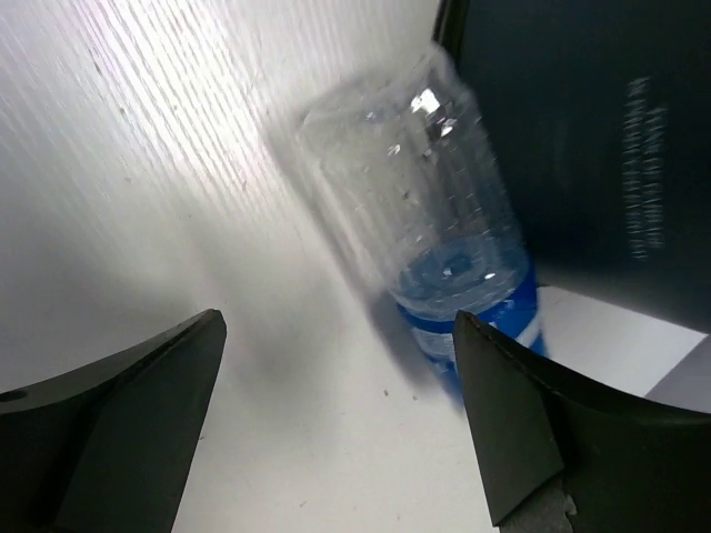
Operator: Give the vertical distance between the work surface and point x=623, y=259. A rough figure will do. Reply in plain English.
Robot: Measured up from the work surface, point x=623, y=259 is at 9 cm.
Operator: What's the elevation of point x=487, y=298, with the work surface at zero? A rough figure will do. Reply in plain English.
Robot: Point x=487, y=298 is 6 cm above the work surface.
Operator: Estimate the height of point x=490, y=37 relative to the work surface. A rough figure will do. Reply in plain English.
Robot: Measured up from the work surface, point x=490, y=37 is at 3 cm.
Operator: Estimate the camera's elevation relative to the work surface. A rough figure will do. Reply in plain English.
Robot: The lens's height over the work surface is 18 cm.
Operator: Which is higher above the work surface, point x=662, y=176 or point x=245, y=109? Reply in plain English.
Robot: The one that's higher is point x=662, y=176.
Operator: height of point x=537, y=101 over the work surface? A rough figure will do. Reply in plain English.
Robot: Relative to the work surface, the height of point x=537, y=101 is 6 cm.
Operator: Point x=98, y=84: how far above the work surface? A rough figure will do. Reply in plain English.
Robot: Point x=98, y=84 is 0 cm above the work surface.
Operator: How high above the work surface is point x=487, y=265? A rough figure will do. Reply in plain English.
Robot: Measured up from the work surface, point x=487, y=265 is at 6 cm.
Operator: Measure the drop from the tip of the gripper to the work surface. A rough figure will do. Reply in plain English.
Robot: The fingertips are 5 cm off the work surface.
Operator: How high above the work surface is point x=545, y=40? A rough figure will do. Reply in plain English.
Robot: Point x=545, y=40 is 6 cm above the work surface.
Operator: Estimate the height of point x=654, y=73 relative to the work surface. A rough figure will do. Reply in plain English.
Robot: Measured up from the work surface, point x=654, y=73 is at 10 cm.
